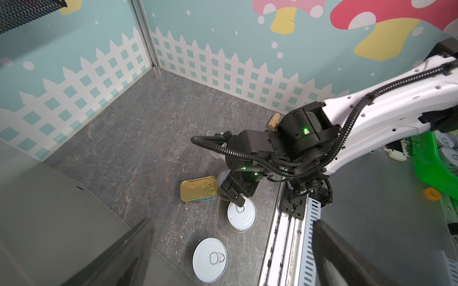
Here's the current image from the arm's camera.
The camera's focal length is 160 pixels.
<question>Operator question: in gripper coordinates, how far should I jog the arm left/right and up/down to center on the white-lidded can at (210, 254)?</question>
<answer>Left: 4.5 centimeters, then down: 28.7 centimeters.</answer>
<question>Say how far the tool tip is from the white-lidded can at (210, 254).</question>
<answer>32.5 centimeters.</answer>
